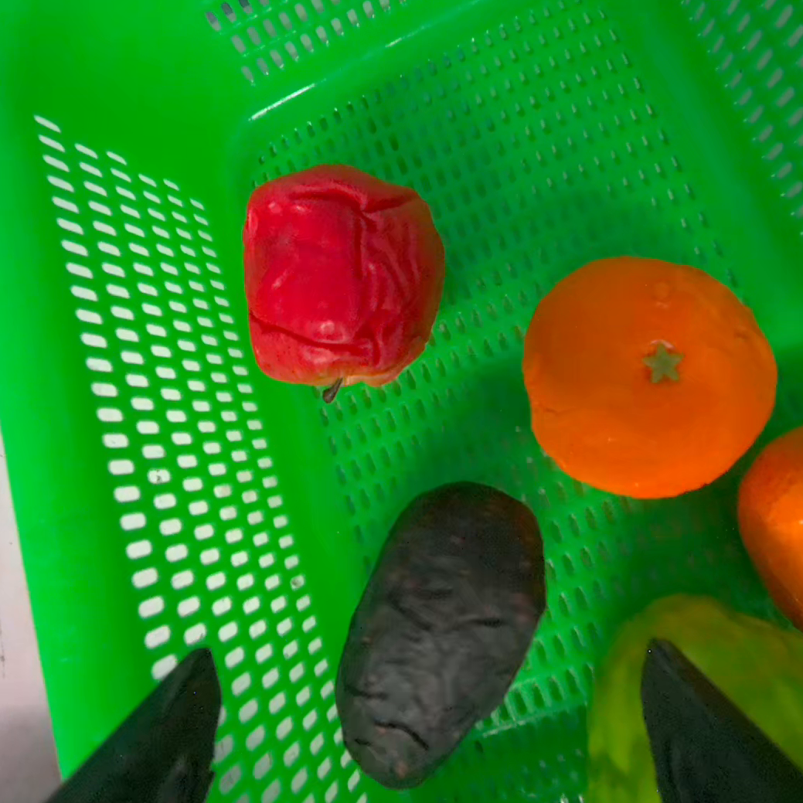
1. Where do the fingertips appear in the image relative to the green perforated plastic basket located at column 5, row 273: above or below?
Below
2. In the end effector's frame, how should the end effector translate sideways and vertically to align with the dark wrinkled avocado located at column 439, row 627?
0.2 inches right and 1.1 inches down
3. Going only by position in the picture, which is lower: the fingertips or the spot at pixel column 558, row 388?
The fingertips
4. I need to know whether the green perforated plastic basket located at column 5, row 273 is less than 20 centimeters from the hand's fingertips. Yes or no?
Yes
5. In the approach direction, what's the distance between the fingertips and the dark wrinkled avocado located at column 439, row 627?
Roughly 1.2 inches
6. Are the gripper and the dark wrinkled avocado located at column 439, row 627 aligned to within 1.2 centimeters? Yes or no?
No
